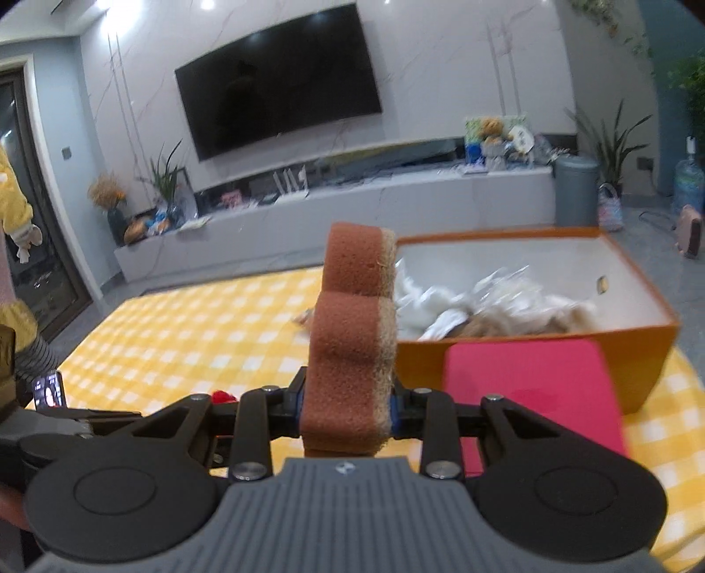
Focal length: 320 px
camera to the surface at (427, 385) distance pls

0.27 metres

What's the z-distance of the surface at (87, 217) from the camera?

2.00 metres

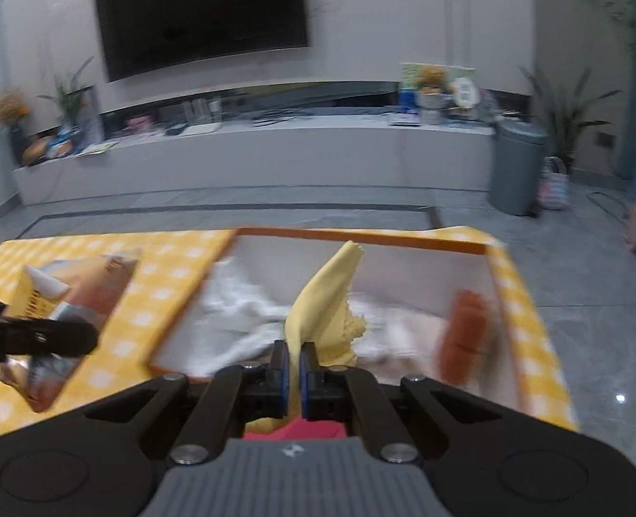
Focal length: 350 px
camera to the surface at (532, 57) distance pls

1.34 metres

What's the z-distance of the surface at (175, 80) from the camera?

1.64 metres

